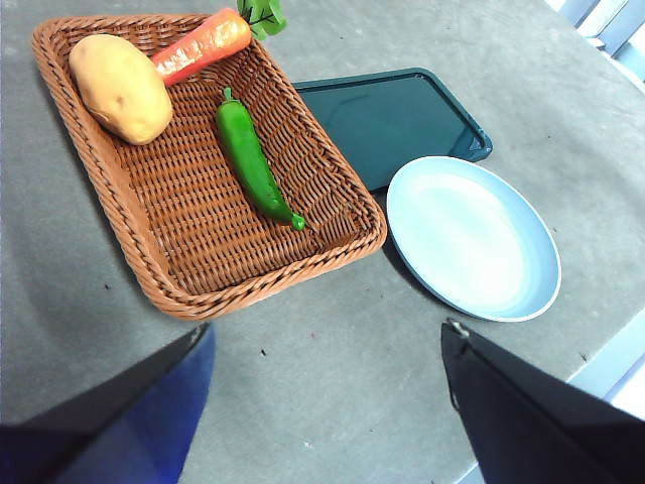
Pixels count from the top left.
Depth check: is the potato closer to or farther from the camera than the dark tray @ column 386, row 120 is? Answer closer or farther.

Closer.

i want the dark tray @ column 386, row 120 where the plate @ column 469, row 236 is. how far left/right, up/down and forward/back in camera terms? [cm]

Right by 8.1 cm, down by 14.0 cm and back by 5.9 cm.

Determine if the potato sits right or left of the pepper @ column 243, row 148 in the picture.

Left.

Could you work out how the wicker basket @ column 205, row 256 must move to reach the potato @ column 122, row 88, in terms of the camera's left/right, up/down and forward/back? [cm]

Left by 6.0 cm, up by 12.8 cm and back by 1.0 cm.

